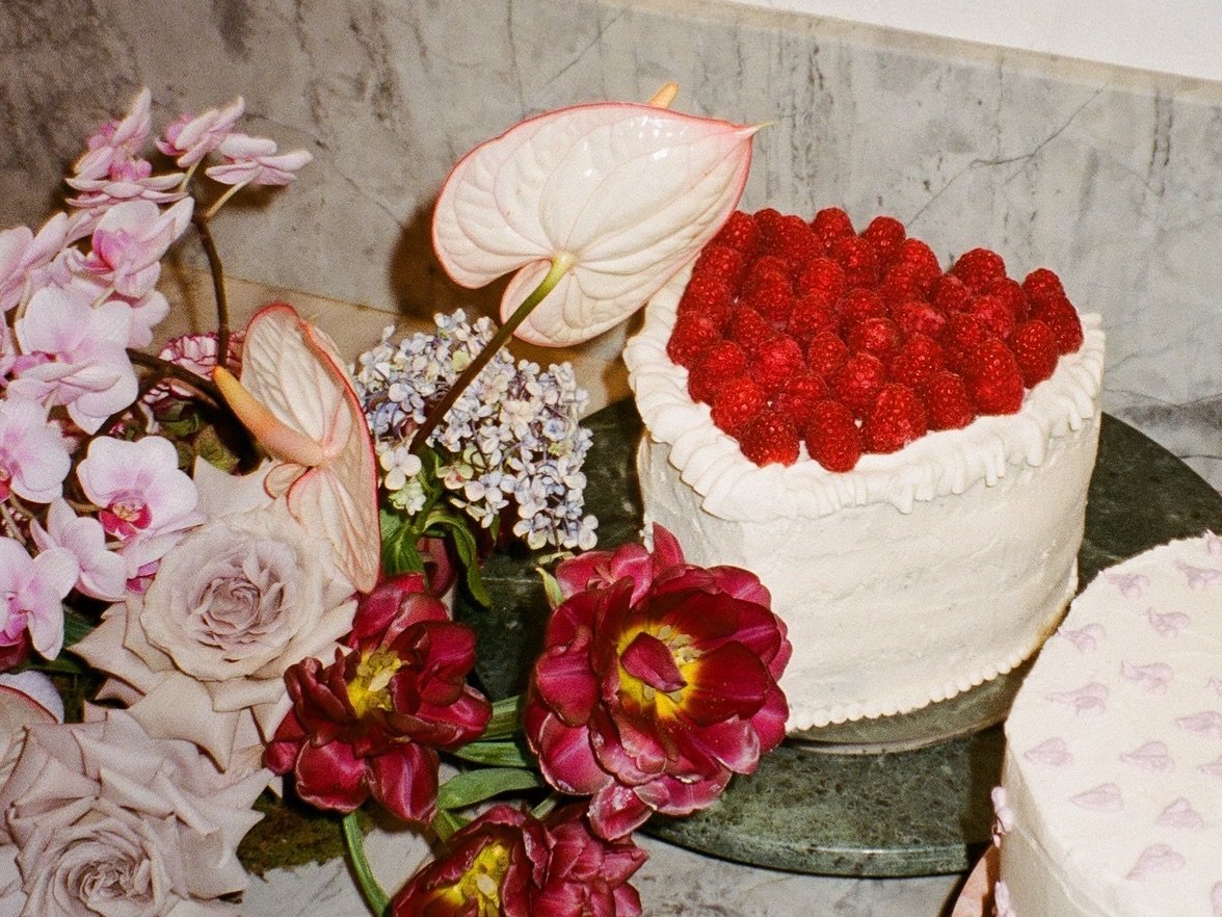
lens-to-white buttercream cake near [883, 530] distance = 85 cm
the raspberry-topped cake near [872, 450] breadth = 16 cm
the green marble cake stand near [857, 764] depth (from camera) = 87 cm
